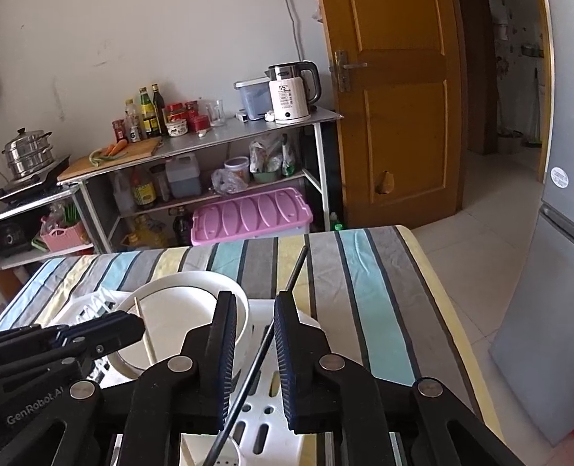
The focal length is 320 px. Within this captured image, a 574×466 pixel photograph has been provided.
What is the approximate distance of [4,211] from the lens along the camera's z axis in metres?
1.008

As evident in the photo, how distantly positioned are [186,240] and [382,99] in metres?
1.206

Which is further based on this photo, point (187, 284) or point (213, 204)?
point (213, 204)

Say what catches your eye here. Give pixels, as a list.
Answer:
- black chopstick (253, 369)

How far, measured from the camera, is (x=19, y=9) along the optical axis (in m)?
0.918

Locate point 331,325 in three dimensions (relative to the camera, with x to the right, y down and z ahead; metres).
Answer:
(0.054, 0.110, 0.370)

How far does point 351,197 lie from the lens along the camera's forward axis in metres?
1.558

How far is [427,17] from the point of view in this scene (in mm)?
1186

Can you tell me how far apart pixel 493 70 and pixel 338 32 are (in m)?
2.236

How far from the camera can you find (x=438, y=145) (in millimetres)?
1544

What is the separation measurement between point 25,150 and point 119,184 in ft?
1.709

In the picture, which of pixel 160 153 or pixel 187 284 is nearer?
pixel 187 284

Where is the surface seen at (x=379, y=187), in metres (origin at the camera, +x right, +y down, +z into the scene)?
(0.475, -0.229, 1.572)

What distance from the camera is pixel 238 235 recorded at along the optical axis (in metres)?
1.328

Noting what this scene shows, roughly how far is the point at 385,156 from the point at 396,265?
117.4 centimetres

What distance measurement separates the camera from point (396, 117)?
1.402 meters

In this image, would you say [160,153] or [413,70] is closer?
[160,153]

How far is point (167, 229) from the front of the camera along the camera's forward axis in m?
1.644
